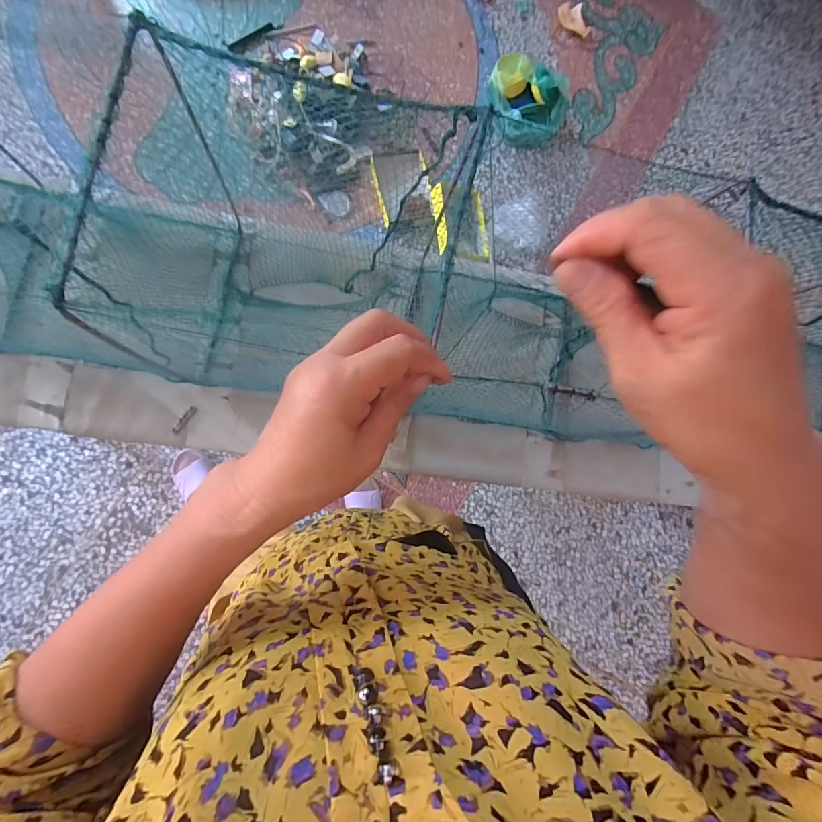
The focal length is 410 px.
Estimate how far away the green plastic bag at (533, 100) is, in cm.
131.0
